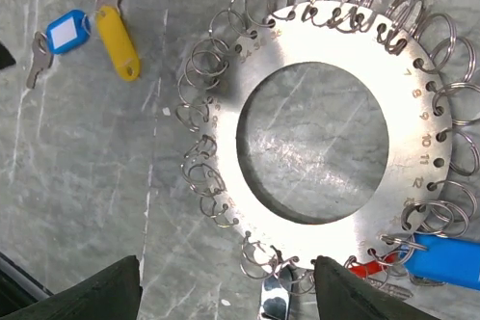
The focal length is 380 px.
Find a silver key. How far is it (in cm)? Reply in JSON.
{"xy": [42, 56], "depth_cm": 30.5}
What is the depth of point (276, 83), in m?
0.21
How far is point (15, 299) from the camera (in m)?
0.48
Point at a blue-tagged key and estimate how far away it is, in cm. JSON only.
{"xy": [68, 32], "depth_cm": 27.4}
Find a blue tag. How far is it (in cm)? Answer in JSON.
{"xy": [470, 265], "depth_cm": 17.4}
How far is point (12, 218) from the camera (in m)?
0.43
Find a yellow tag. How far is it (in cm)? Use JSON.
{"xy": [111, 27], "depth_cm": 25.0}
